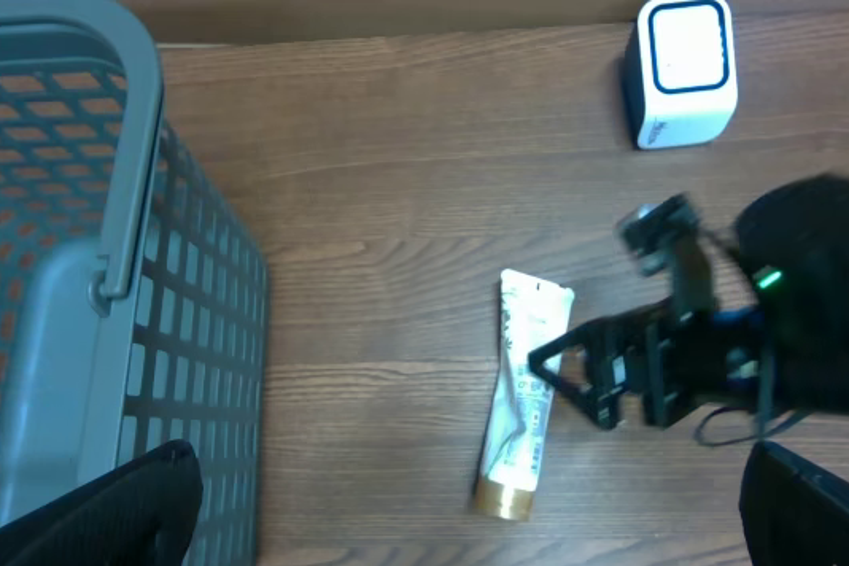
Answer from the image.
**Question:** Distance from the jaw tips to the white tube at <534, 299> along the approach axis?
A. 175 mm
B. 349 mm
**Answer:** B

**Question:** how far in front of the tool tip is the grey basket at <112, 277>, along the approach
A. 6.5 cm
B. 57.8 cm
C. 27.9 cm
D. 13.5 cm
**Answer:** D

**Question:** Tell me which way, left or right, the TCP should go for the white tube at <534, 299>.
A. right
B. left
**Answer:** A

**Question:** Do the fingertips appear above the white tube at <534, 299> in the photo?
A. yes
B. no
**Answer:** B

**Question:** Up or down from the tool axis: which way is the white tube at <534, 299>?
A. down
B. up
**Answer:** A

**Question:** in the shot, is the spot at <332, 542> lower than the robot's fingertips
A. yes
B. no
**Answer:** A

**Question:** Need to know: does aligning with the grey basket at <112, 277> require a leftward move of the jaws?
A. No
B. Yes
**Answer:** B

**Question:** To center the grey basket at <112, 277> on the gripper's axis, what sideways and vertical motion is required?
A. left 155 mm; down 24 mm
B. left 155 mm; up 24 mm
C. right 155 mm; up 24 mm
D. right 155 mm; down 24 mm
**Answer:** A

